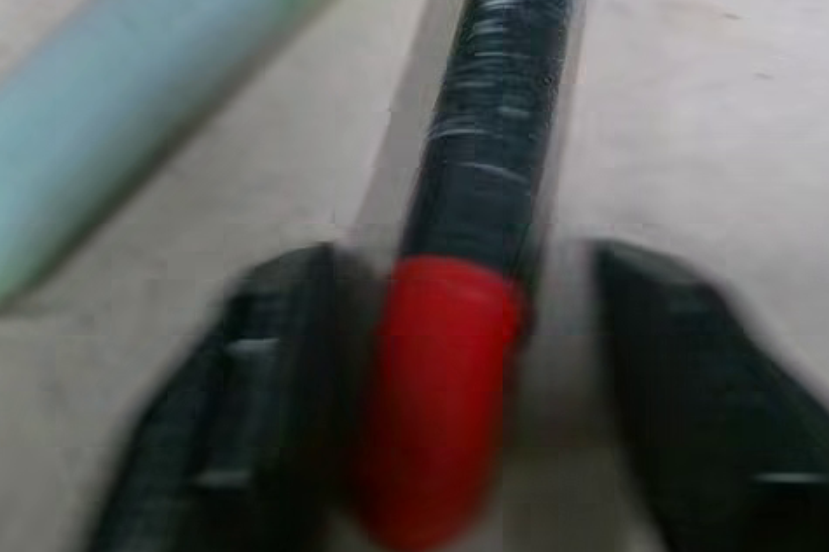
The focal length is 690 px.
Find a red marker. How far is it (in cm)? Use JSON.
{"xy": [454, 301], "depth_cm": 8.3}
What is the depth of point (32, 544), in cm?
8.5
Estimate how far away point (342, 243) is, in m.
0.106
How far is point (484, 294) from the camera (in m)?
0.084
